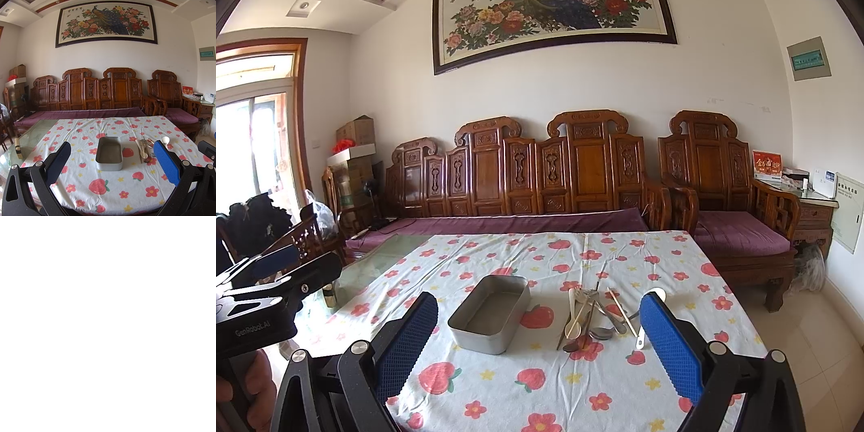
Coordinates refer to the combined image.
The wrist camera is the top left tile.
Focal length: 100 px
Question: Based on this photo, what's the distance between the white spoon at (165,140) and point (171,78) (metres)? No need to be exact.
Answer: 1.4

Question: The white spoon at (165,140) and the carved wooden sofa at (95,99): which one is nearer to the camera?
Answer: white spoon

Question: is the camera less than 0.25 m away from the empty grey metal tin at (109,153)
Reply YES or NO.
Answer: NO.

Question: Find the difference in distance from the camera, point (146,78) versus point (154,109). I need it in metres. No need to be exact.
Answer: 0.5

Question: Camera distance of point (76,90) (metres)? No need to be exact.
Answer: 1.6

